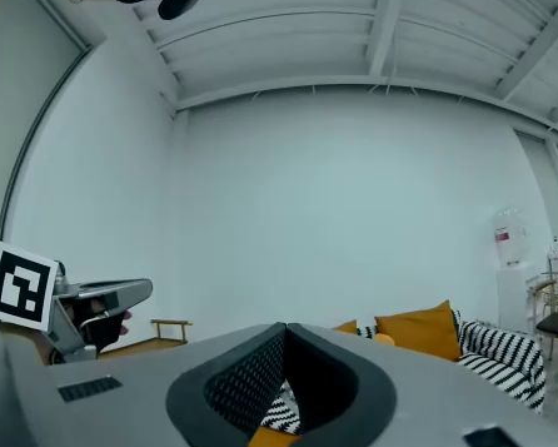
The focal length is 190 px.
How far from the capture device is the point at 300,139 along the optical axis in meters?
1.455

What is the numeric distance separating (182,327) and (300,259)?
0.902m

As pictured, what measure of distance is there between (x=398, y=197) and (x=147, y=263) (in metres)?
1.877

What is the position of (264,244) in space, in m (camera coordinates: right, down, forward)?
(-0.099, 0.145, 1.276)

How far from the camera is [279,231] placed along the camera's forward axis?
128.7 centimetres

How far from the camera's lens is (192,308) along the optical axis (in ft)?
4.009

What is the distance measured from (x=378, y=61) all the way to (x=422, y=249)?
158.1cm

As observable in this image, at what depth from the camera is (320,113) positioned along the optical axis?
150.5 centimetres

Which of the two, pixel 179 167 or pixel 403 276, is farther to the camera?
pixel 179 167

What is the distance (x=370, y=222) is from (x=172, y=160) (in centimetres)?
168.2

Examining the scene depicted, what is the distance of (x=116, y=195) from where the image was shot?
0.974 meters

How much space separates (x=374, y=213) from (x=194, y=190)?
1.380m

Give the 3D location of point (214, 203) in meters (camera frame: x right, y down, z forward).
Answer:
(-0.489, -0.152, 1.397)

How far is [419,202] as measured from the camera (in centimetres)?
120.8

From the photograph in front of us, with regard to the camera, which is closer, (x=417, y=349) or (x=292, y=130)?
(x=417, y=349)

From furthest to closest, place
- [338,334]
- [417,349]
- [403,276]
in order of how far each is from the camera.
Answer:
[403,276] → [417,349] → [338,334]

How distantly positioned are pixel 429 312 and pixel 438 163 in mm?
1218

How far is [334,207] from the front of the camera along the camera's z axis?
1.281m

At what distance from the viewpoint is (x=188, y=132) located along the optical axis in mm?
1619

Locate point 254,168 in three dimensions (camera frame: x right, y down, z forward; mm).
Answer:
(-191, -427, 1433)

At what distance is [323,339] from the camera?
81 millimetres

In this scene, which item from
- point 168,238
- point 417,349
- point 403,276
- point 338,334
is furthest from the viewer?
point 168,238
